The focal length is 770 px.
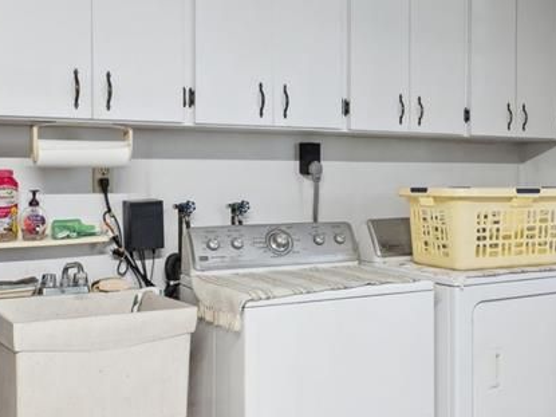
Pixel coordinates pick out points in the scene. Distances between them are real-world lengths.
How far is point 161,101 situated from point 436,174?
61.4 inches

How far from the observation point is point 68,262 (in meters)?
2.93

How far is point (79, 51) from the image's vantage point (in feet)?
8.49

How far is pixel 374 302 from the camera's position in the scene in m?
2.57

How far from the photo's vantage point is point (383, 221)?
3.23 m

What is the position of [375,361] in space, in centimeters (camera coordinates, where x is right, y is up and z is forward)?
(33, -51, 258)

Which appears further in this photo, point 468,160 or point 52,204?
point 468,160

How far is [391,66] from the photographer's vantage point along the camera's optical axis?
10.4 feet

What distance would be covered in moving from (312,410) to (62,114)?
1.23 m

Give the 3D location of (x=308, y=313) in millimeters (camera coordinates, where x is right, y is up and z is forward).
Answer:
(105, -328, 2462)

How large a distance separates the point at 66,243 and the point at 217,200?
0.62m

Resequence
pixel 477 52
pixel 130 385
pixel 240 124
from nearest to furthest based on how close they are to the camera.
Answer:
pixel 130 385
pixel 240 124
pixel 477 52

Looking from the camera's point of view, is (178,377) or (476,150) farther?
(476,150)

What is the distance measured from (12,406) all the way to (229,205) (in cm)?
114

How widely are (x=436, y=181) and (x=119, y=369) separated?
6.34ft

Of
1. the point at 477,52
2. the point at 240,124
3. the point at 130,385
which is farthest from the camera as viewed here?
the point at 477,52

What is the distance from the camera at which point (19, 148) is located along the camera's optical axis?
2.83 metres

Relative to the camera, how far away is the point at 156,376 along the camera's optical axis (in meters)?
2.42

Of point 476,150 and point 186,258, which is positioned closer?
point 186,258

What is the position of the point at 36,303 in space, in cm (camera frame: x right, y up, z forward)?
(-77, -30, 270)

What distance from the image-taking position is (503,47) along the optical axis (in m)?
3.47

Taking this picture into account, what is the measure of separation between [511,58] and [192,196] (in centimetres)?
162

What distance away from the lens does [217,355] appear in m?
2.58
